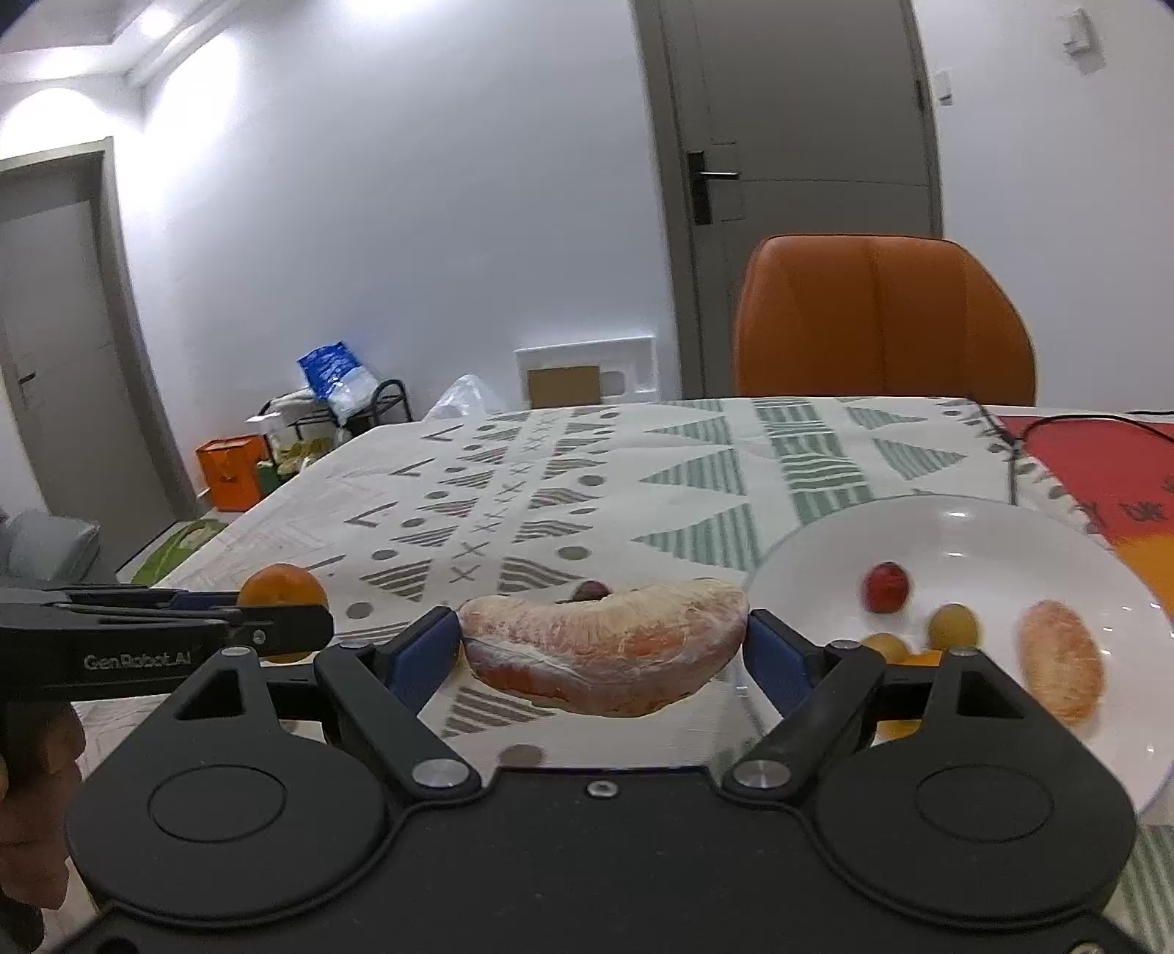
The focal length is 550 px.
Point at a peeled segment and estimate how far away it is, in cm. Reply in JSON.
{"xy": [637, 650], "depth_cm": 12.2}
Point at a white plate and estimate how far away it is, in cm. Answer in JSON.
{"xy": [992, 558], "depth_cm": 22.5}
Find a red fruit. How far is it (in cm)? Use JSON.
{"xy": [886, 584], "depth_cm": 22.4}
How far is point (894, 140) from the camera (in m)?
1.233
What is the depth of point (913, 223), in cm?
133.6
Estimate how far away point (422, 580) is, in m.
0.310
